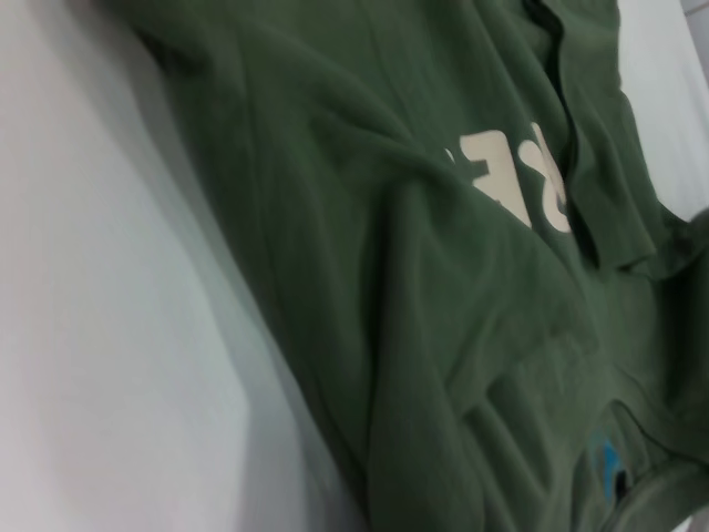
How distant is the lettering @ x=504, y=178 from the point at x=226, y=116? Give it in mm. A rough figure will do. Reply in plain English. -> The segment joining the point at x=226, y=116 and the lettering @ x=504, y=178 has a length of 172 millimeters.
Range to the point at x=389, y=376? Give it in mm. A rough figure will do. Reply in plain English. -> The camera sees the point at x=389, y=376 at a depth of 188 millimeters.
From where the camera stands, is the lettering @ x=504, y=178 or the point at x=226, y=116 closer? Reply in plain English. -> Weighing the lettering @ x=504, y=178 against the point at x=226, y=116 for camera distance, the nearer is the point at x=226, y=116.
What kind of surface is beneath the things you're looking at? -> It is a plain, white or pale grey surface.
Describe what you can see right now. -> I see a rumpled dark green garment with pale printing on it, lying on a white surface.
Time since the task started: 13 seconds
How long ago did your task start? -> The task started 13 seconds ago.
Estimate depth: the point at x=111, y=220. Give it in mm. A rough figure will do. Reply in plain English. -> The point at x=111, y=220 sits 161 millimeters from the camera.
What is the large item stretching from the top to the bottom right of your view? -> A dark green garment
